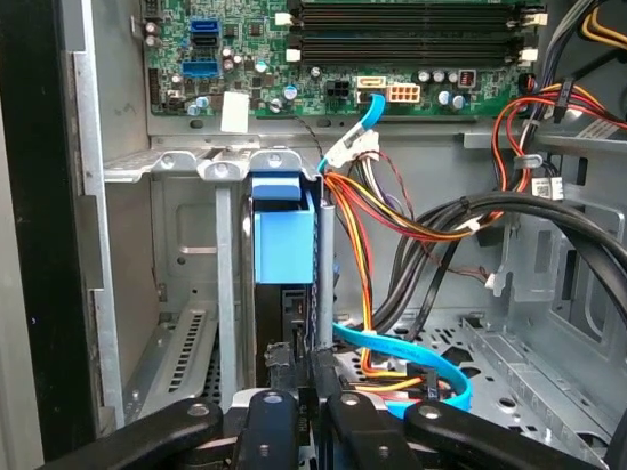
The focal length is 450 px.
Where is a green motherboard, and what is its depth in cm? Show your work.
Position in the image: (382, 16)
Opposite edges: (145, 19), (523, 19)
Size in the image = 523 - 145 = 378 px
Physical size ≈ 22.9 cm
Distance from the camera = focal length · physical size / size in the image = 450 · 22.9 / 378 = 27.3 cm
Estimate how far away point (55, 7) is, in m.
0.130
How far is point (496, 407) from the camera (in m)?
0.237
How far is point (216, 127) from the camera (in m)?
0.299
